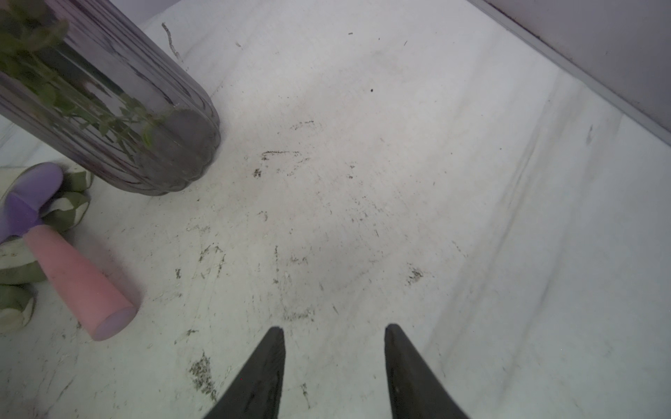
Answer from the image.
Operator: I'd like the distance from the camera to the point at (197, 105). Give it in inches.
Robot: 7.3
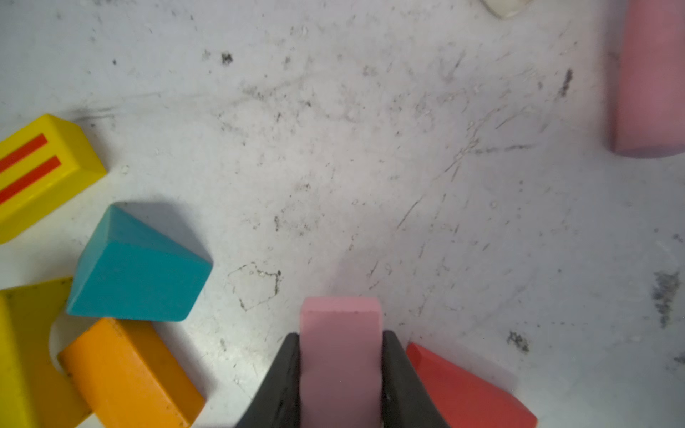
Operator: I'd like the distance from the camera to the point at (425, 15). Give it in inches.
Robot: 5.1
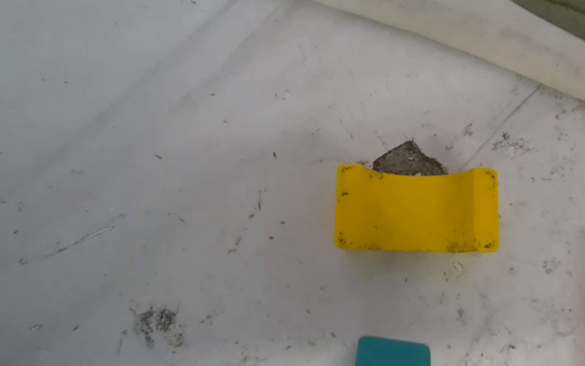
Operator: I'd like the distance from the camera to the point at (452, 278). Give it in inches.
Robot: 5.9
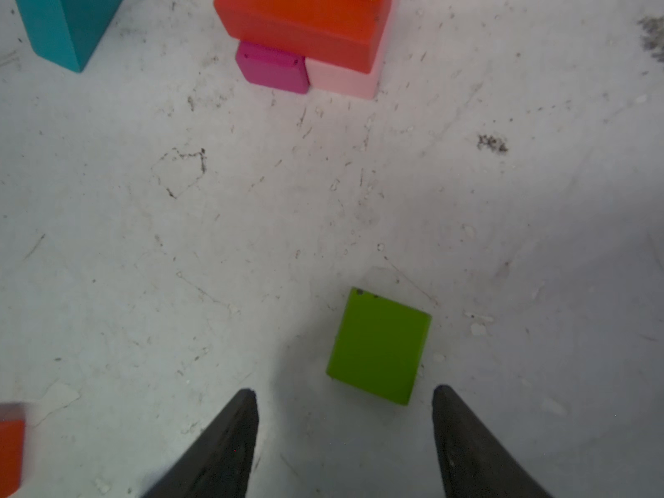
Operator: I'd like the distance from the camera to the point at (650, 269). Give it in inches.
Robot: 4.1
